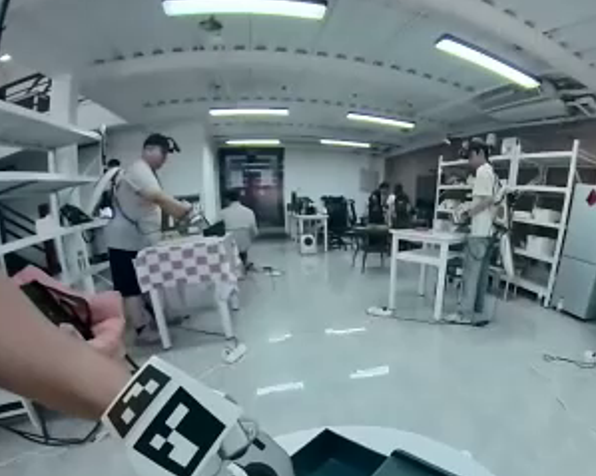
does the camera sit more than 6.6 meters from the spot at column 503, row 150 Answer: no
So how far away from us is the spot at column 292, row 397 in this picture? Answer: 1.97 meters
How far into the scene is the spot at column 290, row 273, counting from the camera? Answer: 5.87 meters
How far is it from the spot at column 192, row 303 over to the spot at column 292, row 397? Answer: 2.65 meters
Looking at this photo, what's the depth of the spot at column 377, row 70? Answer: 5.17 meters
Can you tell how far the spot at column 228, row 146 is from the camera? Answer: 8.76 meters
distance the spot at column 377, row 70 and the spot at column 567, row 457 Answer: 5.90 meters
